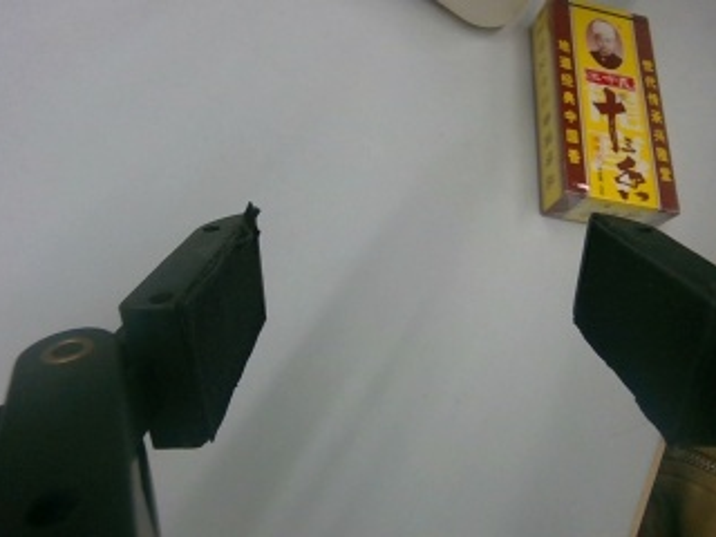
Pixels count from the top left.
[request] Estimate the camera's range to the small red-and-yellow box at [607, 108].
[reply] 22.7 cm.
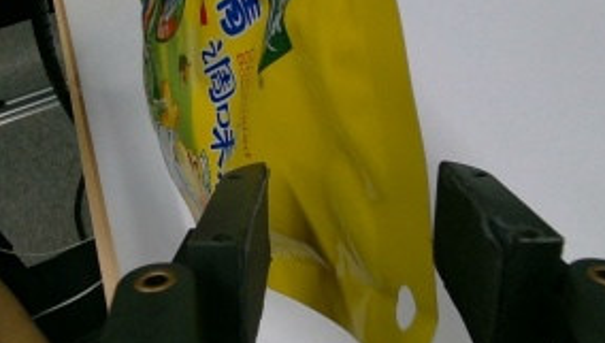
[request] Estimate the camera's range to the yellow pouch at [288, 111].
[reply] 11.5 cm.
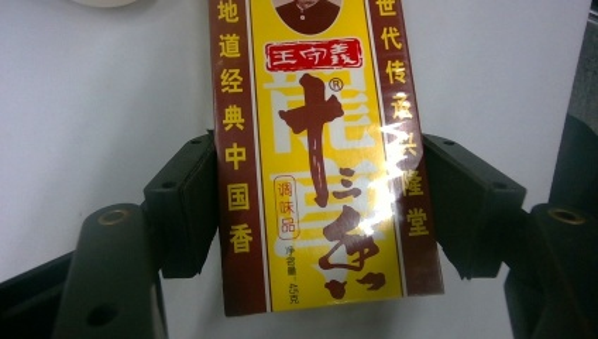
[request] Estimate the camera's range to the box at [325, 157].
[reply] 8.6 cm.
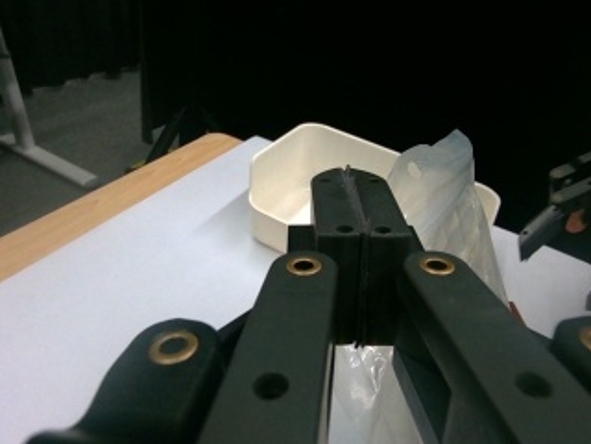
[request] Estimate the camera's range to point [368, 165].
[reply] 47.2 cm.
